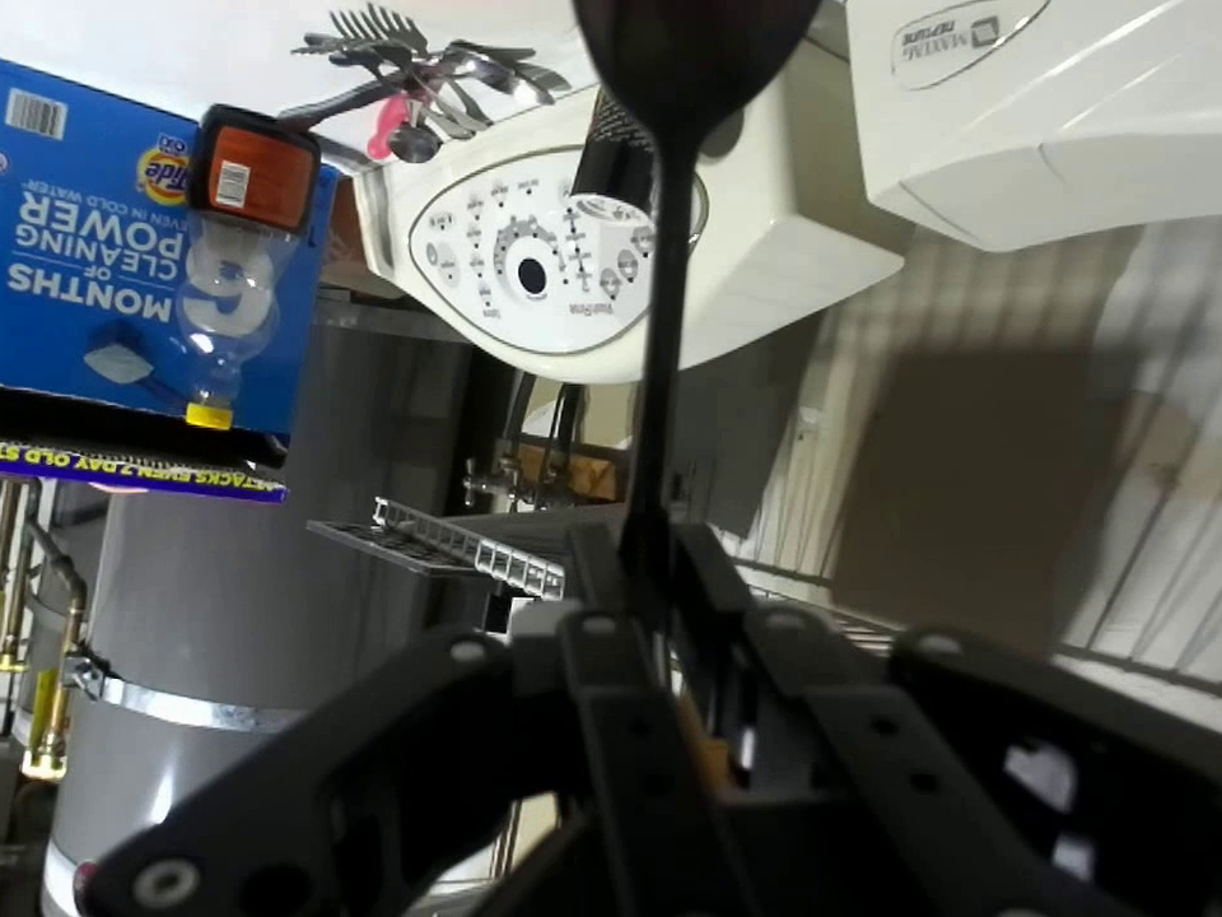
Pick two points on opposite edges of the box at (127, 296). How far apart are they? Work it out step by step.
True span ≈ 31.0 cm
Edges: (97, 480), (159, 111)
Span in the image = √((159 - 97)² + (480 - 111)²) = 374 px
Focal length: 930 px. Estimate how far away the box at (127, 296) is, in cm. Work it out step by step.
Distance = focal length × true span / span in the image = 930 × 31.0 / 374 = 77.1 cm
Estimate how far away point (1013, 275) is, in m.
0.70
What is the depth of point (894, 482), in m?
0.80
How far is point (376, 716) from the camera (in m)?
0.10
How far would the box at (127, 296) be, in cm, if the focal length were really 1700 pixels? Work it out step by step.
Distance = focal length × true span / span in the image = 1700 × 31.0 / 374 = 140.9 cm
